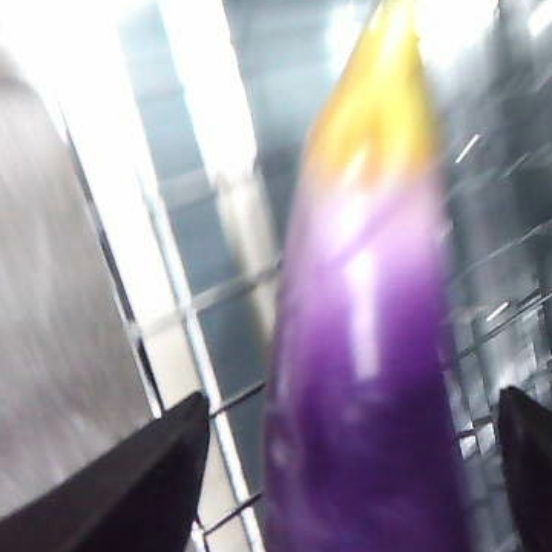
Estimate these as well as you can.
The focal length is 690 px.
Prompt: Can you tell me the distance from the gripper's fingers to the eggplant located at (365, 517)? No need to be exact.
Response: 0.02m.

